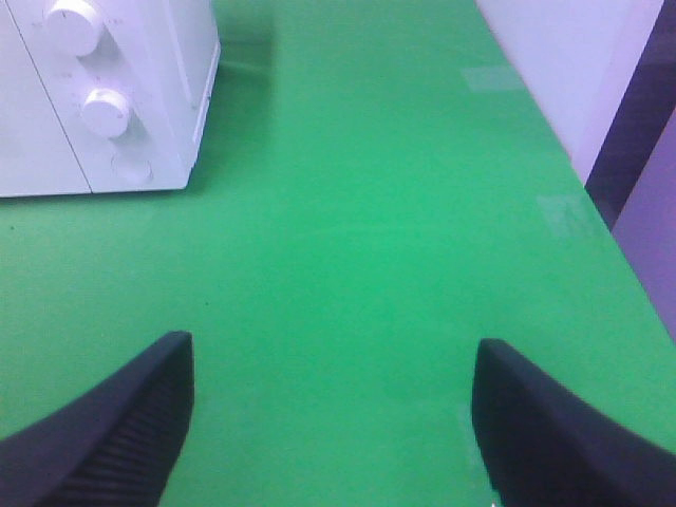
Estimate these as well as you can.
- the spot at pixel 414,280 observed depth: 0.45 metres.
- the spot at pixel 551,257 depth: 0.47 metres.
- deeper object, the spot at pixel 613,277 vs the spot at pixel 378,198: The spot at pixel 378,198.
- the spot at pixel 634,37 z-depth: 0.47 metres.
- the spot at pixel 438,378 camera depth: 0.39 metres.
- the spot at pixel 120,337 distance from lens: 0.42 metres.
- measured distance the spot at pixel 438,378 to the spot at pixel 551,257: 0.16 metres.
